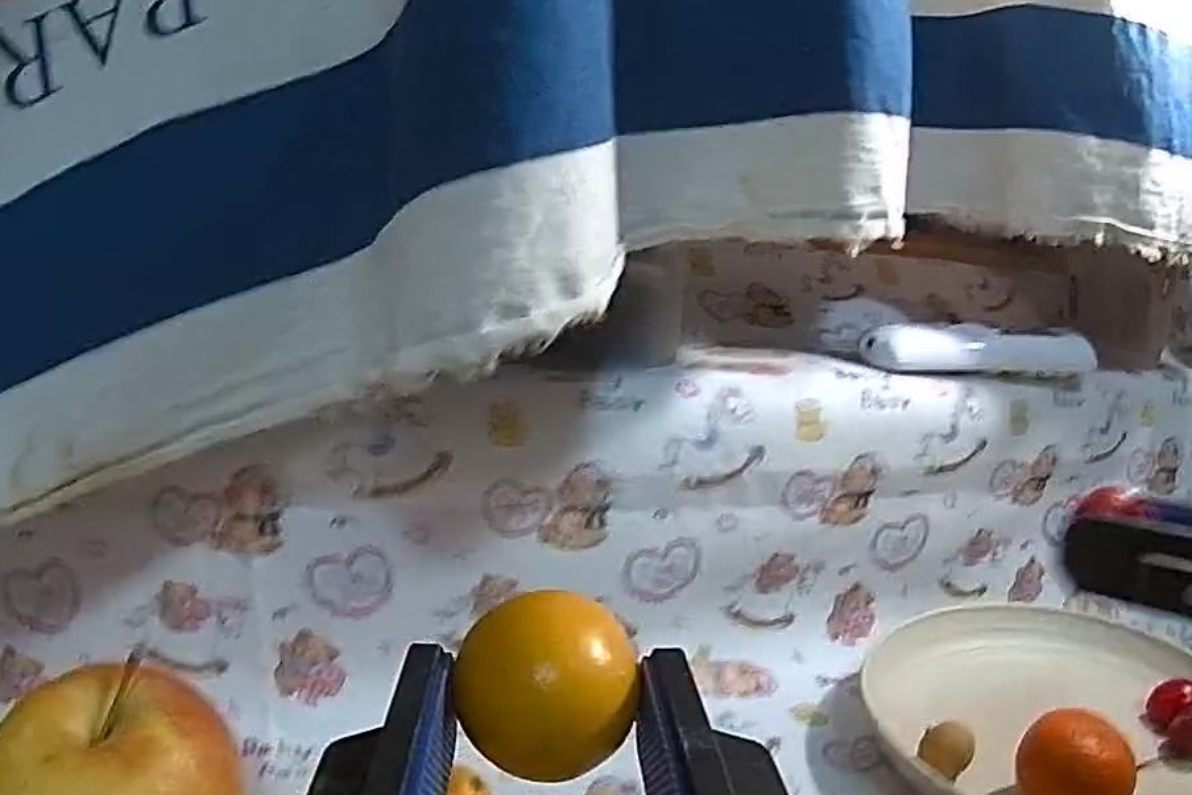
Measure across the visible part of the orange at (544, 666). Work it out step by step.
Physical size ≈ 2.8 cm
Edge pixels: (544, 591), (544, 781)
Size in pixels = 781 - 591 = 190 px
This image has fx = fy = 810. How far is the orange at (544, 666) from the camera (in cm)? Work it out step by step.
Depth = focal length × physical size / size in pixels = 810 × 2.8 / 190 = 11.9 cm
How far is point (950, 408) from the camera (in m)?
0.355
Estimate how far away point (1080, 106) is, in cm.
29.5
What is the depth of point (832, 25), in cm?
24.5
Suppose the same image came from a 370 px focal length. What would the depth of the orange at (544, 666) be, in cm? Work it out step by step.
Depth = focal length × physical size / size in pixels = 370 × 2.8 / 190 = 5.5 cm
